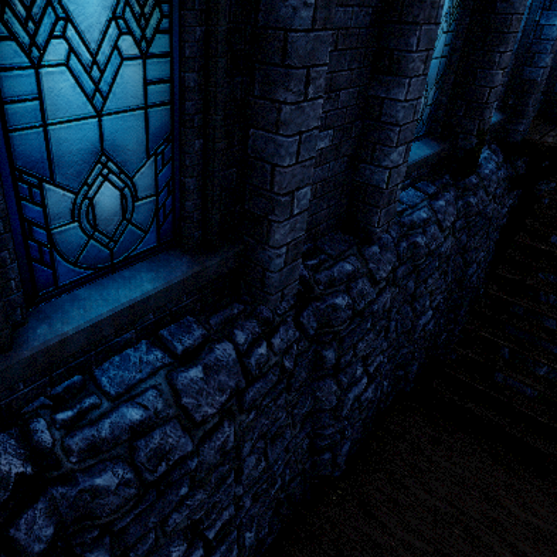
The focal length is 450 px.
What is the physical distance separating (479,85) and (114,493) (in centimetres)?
712

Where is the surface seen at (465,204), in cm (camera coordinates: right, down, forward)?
(303, -127, 793)

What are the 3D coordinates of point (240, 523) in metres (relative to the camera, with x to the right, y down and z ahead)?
(-0.42, 2.41, 4.82)

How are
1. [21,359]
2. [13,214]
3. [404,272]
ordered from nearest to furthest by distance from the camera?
1. [13,214]
2. [21,359]
3. [404,272]

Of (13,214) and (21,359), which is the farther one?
(21,359)

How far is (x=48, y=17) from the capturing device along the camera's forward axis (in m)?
2.08

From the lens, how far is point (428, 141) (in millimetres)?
6981

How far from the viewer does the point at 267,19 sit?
305 centimetres

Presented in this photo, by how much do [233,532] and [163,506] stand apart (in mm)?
1421

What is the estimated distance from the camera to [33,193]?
7.96ft

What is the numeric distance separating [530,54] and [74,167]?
950cm

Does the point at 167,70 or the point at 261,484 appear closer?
the point at 167,70

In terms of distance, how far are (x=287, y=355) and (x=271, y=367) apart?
27 centimetres

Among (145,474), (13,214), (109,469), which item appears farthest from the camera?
(145,474)

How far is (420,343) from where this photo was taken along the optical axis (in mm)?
7722

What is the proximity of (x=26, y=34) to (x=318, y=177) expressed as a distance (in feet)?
10.7

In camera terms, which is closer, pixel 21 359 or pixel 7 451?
pixel 21 359

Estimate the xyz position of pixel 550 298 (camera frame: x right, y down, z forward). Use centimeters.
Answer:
(628, 36, 1187)

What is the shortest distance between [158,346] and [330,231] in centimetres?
271

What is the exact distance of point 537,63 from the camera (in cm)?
900

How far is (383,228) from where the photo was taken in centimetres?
566

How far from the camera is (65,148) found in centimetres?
247

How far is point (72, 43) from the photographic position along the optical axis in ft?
7.34
